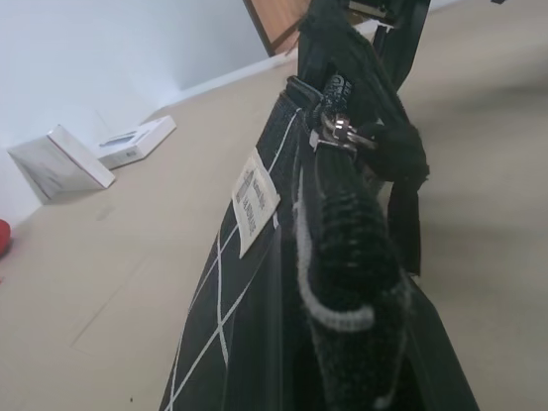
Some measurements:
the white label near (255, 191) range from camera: 12.9 cm
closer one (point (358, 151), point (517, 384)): point (358, 151)
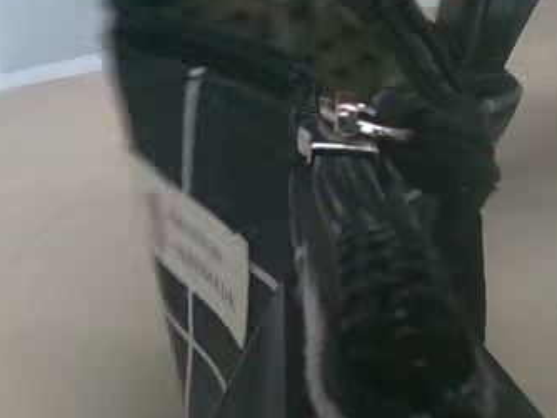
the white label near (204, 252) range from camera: 13.3 cm
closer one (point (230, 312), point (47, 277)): point (230, 312)
